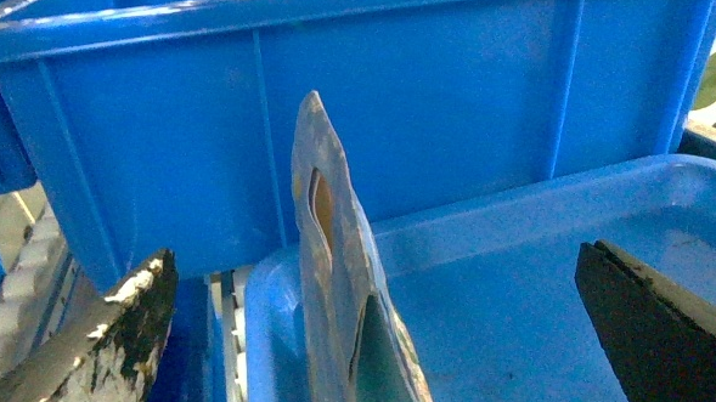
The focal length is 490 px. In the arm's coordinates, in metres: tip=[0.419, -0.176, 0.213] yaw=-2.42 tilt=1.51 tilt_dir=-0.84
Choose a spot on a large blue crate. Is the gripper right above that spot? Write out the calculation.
Large blue crate: pixel (158, 96)
Spot straight below the gripper: (384, 277)
Error right in the image ~ -0.102 m
Error up in the image ~ 0.150 m
Image right, in the arm's axes = (cos(yaw), sin(yaw)) = (cos(-2.42), sin(-2.42)) = (-0.751, -0.661)
Image up, in the arm's axes = (-sin(yaw), cos(yaw)) = (0.661, -0.751)
Move = error right * image right + error up * image up = -0.102 * (-0.751, -0.661) + 0.150 * (0.661, -0.751) = (0.176, -0.045) m
New position = tip + move = (0.419, -0.176) + (0.176, -0.045) = (0.595, -0.221) m
Length of the move = sqrt(0.176**2 + (-0.045)**2) = 0.182 m
Lined up (within 0.02 m)? 0.182 >= 0.02, so no
